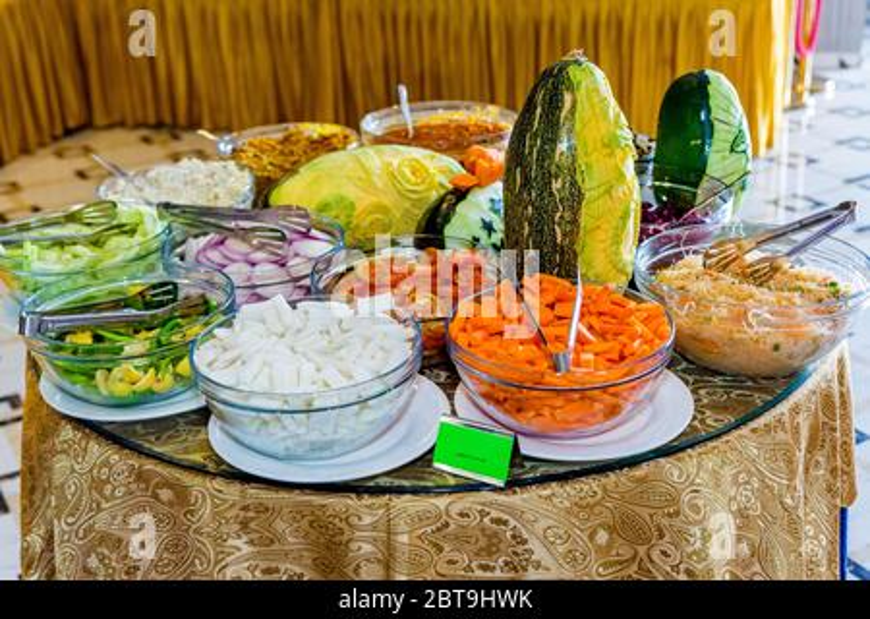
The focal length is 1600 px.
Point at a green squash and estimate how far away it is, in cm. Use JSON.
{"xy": [573, 176], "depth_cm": 196.0}
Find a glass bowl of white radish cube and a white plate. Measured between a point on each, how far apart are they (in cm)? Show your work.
Glass bowl of white radish cube: pixel (308, 374), depth ≈ 175.1 cm
White plate: pixel (356, 461), depth ≈ 176.3 cm
Gap across the image ≈ 10.9 cm
Depth gap = 176.3 - 175.1 = 1.2 cm
Distance = √(gap across the image² + depth gap²) = √(10.9² + 1.2²) = 11.0 cm
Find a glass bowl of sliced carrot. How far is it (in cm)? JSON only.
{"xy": [528, 364], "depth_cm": 176.3}
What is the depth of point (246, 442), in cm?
177.6
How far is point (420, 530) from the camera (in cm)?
171.7
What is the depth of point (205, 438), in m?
1.83
